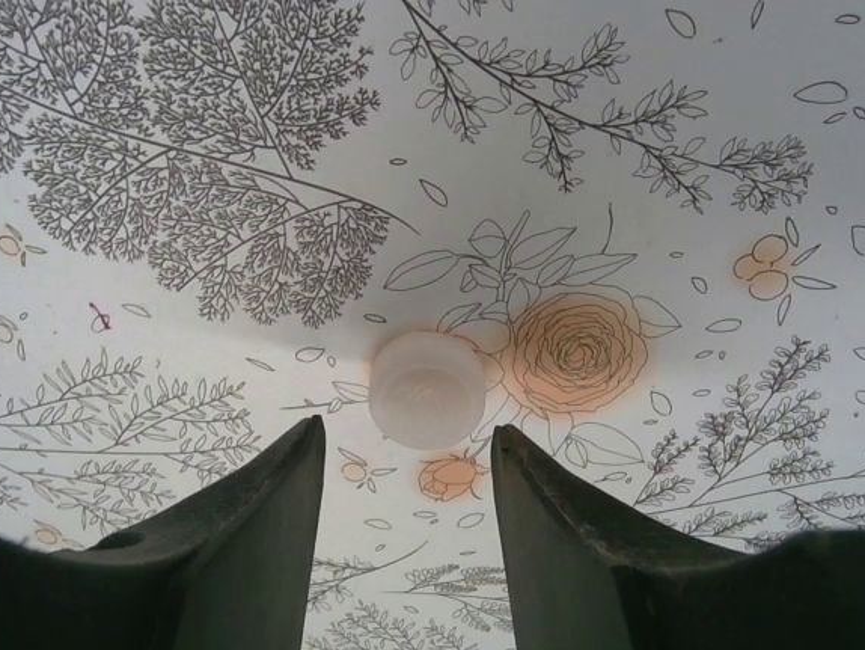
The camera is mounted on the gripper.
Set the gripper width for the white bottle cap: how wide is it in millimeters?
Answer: 32
